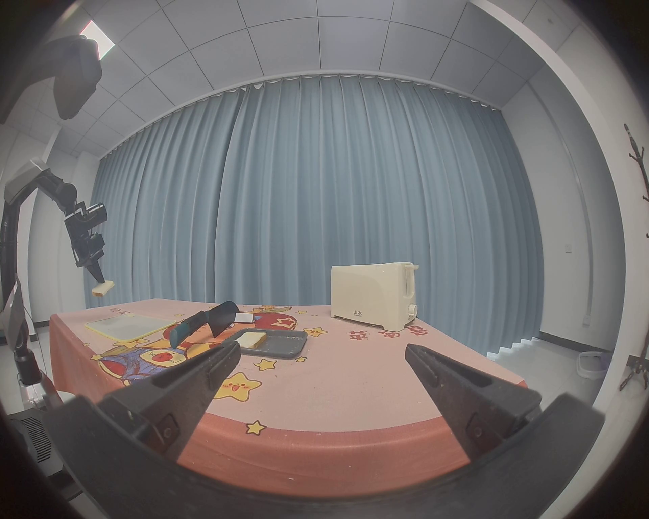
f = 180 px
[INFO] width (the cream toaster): 0.148 m.
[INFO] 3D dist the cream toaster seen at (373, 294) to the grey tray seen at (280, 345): 0.239 m.
